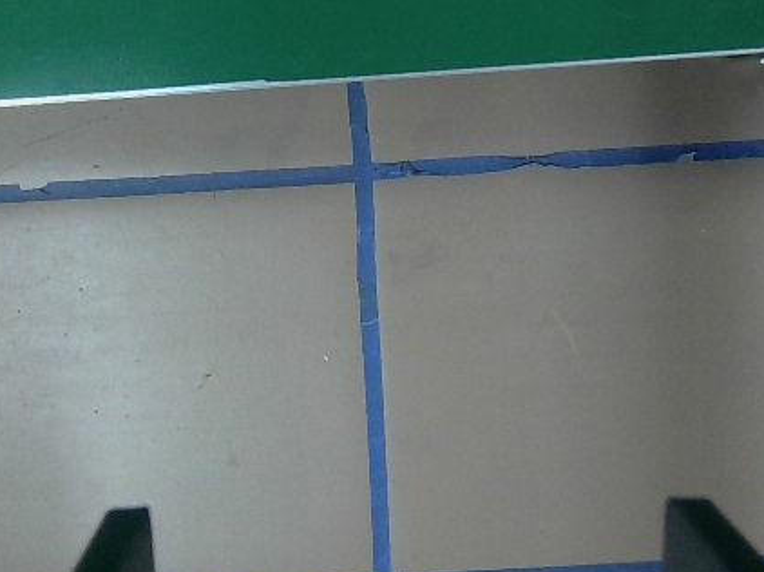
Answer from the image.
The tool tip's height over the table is 31.0 cm.
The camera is 46.2 cm above the table.
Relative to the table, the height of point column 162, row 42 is 7.4 cm.
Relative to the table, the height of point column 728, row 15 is 7.2 cm.
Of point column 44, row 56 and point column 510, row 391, point column 44, row 56 is higher.
